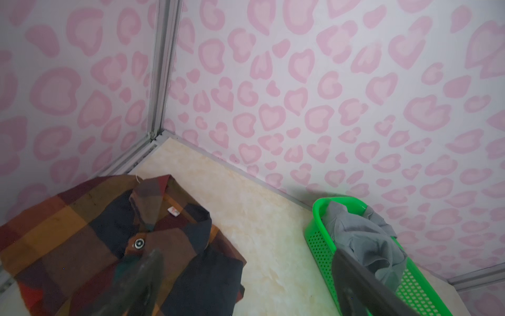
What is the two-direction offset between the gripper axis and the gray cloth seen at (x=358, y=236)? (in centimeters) right by 25 / down by 23
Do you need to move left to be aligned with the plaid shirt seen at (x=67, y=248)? yes
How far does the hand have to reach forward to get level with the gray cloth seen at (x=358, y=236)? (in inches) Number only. 8
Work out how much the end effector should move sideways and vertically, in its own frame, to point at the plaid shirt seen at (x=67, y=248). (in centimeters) left by 22 / down by 10
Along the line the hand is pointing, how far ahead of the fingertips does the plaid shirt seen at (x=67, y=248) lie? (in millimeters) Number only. 89
